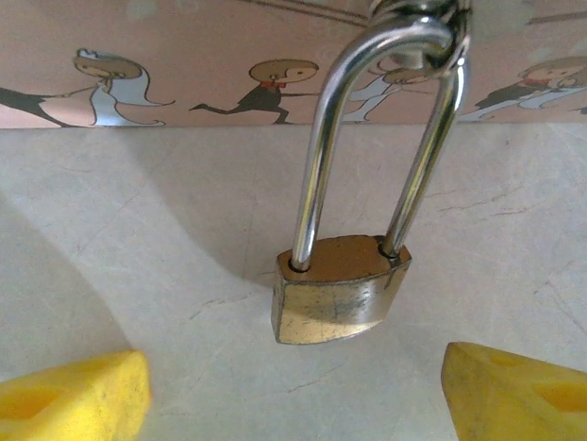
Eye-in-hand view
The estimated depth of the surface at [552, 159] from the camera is one hundred eighteen millimetres.
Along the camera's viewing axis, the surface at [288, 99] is ninety millimetres out.
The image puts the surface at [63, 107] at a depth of eighty-four millimetres.
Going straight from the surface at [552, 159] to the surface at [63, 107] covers one hundred forty millimetres.
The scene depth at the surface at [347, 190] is one hundred six millimetres.
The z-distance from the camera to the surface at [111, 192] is ninety-five millimetres.
